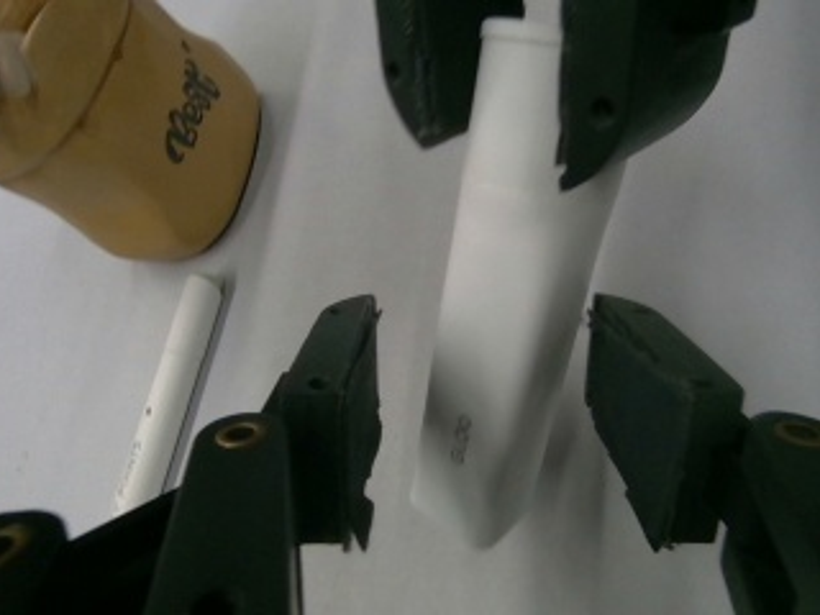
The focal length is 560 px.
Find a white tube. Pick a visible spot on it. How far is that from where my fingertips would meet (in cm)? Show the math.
Where the fingertips would meet: at (473, 344), depth ~ 11.4 cm
White tube: at (529, 226), depth ~ 7.3 cm
Ahead = object depth - fingertip depth = 7.3 - 11.4 = -4.1 cm
Right of the fingertips ~ 0.4 cm
Down from the fingertips ~ -1.8 cm
Straight-line distance = sqrt(ahead**2 + right**2 + down**2) = sqrt((-4.1)**2 + 0.4**2 + (-1.8)**2) = 4.5 cm
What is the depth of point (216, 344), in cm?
18.8
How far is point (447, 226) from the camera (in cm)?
16.0
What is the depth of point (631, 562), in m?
0.114
